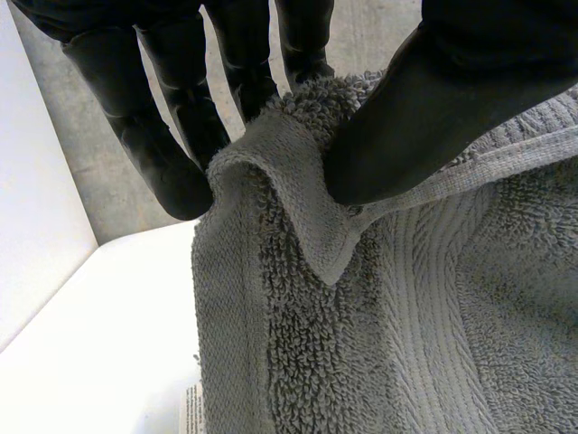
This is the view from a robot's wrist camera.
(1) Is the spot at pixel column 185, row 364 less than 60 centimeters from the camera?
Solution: Yes
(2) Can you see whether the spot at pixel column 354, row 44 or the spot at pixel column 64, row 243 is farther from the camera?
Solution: The spot at pixel column 354, row 44 is the farther one.
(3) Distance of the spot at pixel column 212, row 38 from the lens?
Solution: Depth: 61.1 centimeters.
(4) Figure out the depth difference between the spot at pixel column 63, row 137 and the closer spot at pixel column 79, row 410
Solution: It's 30.1 centimeters farther away.
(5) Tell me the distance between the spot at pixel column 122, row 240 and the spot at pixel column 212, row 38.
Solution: 39.6 centimeters
